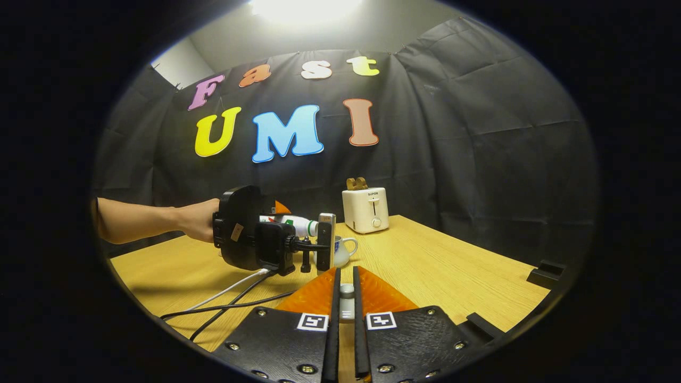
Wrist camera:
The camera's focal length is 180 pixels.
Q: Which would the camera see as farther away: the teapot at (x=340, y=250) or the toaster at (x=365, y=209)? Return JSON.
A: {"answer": "toaster"}
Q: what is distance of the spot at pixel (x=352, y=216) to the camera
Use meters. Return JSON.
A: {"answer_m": 0.594}
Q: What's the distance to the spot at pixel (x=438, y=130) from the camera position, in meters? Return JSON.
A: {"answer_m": 0.645}
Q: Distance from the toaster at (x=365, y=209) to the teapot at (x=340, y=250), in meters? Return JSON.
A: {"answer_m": 0.263}
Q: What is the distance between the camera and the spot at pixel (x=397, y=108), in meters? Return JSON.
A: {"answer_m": 0.805}
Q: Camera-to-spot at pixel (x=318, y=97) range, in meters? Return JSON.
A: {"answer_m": 0.790}
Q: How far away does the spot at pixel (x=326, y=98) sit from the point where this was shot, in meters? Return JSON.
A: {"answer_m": 0.794}
